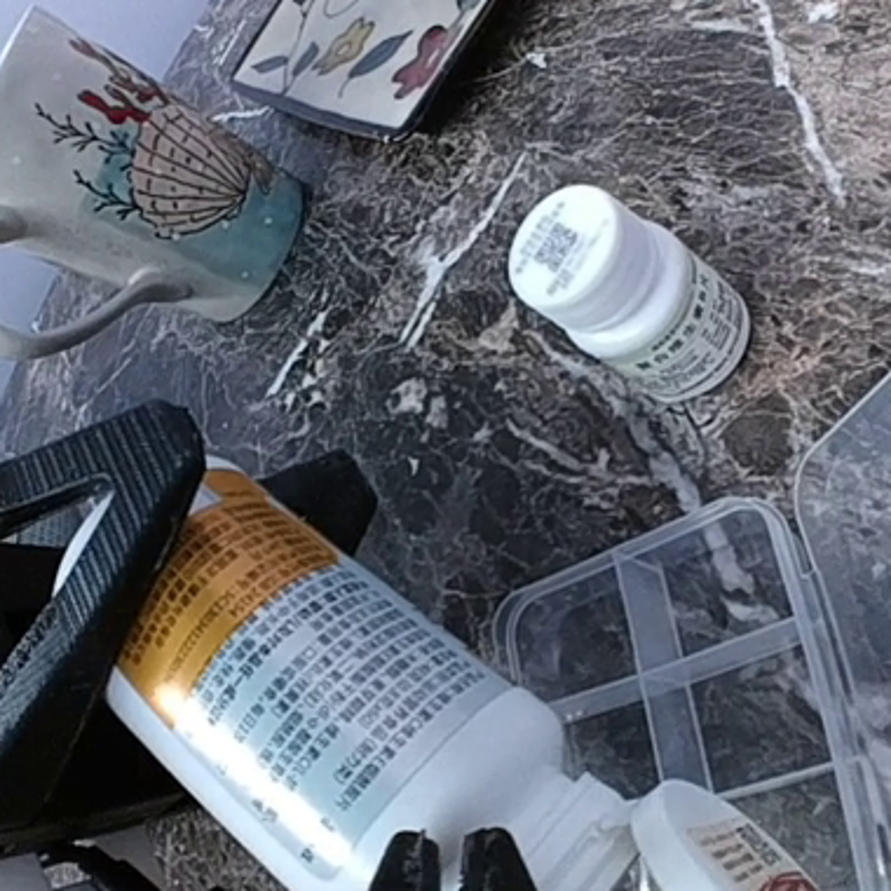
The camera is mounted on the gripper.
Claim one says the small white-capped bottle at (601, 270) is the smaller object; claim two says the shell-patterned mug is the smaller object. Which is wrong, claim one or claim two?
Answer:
Claim two.
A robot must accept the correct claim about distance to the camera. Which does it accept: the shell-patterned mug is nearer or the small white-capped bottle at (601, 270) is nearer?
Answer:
The small white-capped bottle is nearer.
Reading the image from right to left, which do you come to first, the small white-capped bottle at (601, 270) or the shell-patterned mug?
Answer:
The small white-capped bottle.
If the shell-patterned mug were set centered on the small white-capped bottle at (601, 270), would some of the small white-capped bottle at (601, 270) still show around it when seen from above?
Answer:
No.
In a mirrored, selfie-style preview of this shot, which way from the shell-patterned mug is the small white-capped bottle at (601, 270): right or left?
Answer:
Left.
